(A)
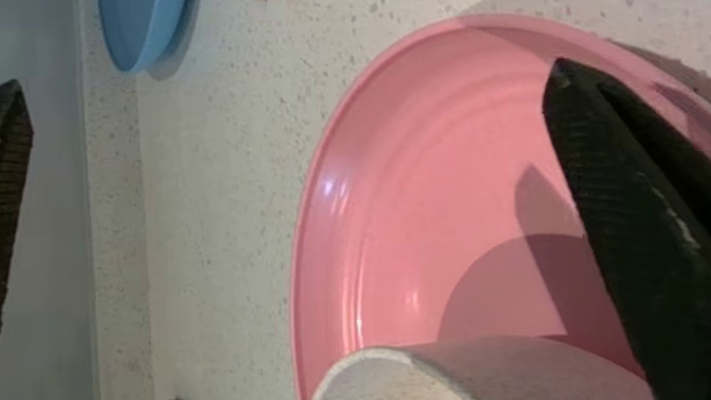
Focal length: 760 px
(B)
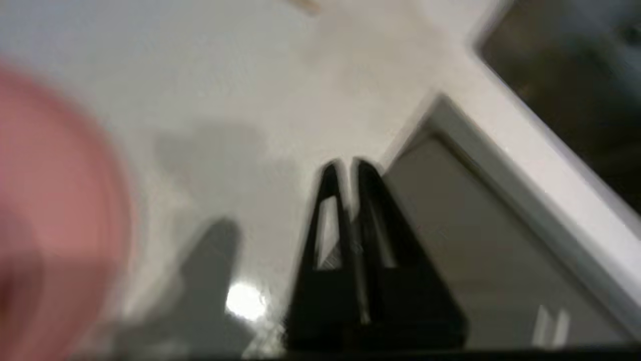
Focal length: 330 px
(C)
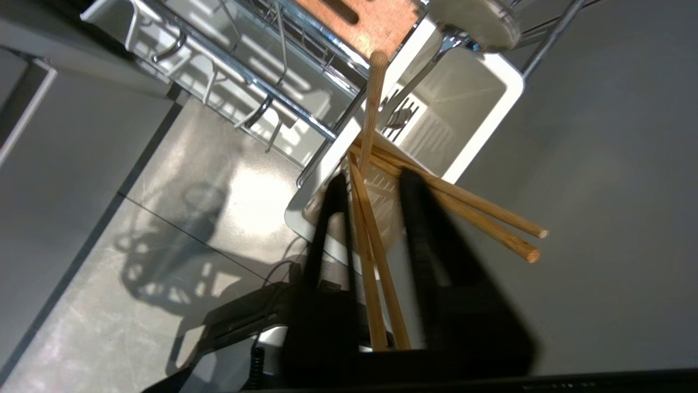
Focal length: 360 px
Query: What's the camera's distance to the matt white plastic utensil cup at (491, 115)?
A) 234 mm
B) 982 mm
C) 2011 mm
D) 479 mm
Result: A
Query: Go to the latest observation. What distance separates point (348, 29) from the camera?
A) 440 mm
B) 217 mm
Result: B
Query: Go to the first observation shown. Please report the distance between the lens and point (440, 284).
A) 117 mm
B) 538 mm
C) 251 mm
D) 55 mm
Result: C
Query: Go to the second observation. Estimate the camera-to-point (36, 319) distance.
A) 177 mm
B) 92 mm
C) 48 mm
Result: A
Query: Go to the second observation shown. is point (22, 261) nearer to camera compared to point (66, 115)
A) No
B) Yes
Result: B
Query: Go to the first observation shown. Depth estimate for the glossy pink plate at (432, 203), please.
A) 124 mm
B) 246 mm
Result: B
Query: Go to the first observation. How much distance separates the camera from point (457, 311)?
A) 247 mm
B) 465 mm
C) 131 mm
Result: A
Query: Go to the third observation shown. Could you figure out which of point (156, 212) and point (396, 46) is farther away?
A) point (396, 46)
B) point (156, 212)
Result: B
